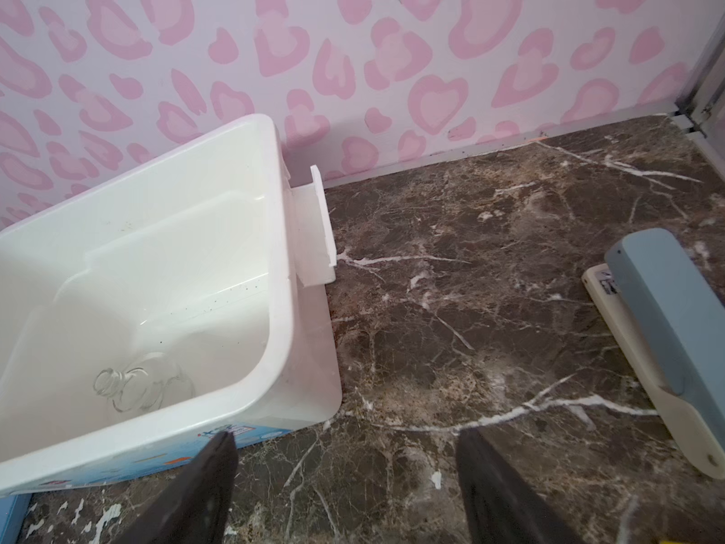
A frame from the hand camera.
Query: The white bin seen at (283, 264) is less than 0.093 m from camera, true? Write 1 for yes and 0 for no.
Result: 0
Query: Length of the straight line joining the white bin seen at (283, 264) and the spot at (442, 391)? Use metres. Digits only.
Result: 0.190
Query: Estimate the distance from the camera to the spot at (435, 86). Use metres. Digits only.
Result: 0.382
